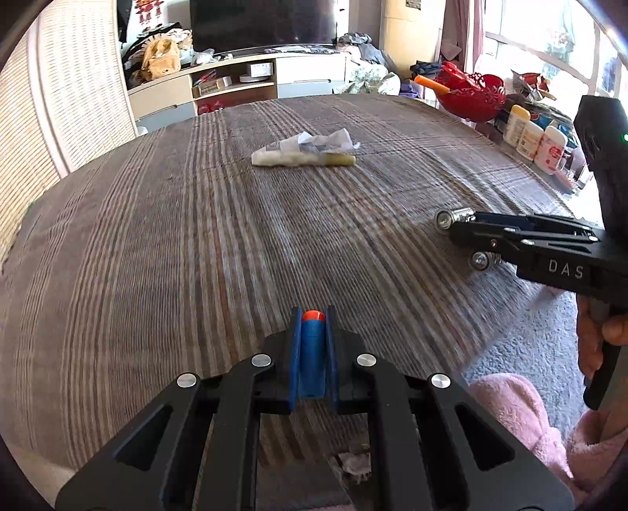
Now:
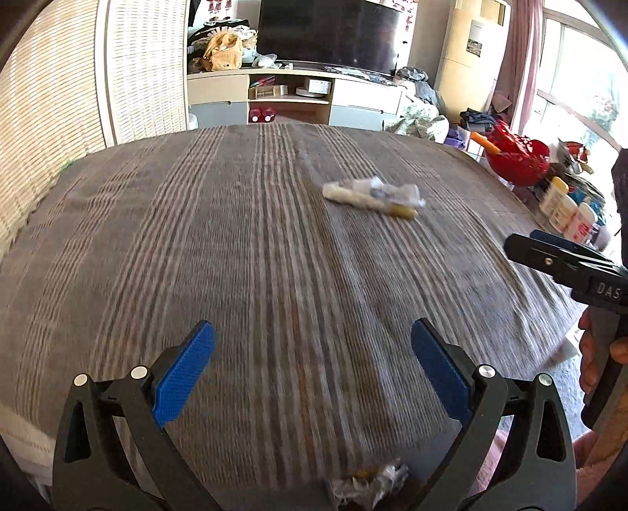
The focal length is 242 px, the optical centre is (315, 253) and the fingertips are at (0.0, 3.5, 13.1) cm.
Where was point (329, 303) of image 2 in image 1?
[257, 268]
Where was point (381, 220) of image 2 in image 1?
[316, 173]
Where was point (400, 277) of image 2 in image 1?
[339, 225]
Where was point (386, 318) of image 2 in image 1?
[324, 272]
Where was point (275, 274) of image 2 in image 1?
[203, 251]
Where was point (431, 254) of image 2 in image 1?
[375, 195]
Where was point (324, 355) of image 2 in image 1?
[254, 324]
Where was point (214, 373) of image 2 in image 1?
[152, 361]
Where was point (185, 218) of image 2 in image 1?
[125, 221]
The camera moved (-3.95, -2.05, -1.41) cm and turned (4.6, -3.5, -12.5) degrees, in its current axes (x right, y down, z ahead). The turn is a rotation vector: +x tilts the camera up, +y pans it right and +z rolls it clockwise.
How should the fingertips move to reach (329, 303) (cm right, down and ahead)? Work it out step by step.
Same point in image 1: (257, 268)
Lens distortion: small
With the camera's turn undone = (257, 268) rotated by (-4.6, 3.5, 12.5) degrees = (268, 276)
Parallax in x = 268 − 329 = -61 px
Pixels from centre = 268 − 315 = -47 px
Depth = (focal length × move right − pixels from centre × move ahead) / parallax = (242 × (-3.95) − (-47) × (-1.41)) / (-61) = (-955.9 − 66.27) / (-61) = -1022.17 / (-61) = 16.8 cm
Right of the camera = (x − centre x) × depth / focal length = (329 − 315) × 16.8 / 242 = 1.0 cm
Down from the camera = (y − centre y) × depth / focal length = (303 − 253) × 16.8 / 242 = 3.5 cm
From the fingertips = (right, down, depth) − fingertips = (1.0, 3.5, 16.8) − (0.0, 3.5, 13.1) = (1.0, 0.0, 3.7) cm
Between the fingers? no
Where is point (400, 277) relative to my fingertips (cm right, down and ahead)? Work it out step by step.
Same point in image 1: (339, 225)
Lens distortion: too large to triangulate
Estimated depth ≈ 19.1 cm
Right of the camera ≈ 7.1 cm
Down from the camera ≈ 2.0 cm
From the fingertips = (right, down, depth) − fingertips = (7.1, 2.0, 19.1) − (0.0, 3.5, 13.1) = (7.1, -1.5, 6.0) cm
Between the fingers? no
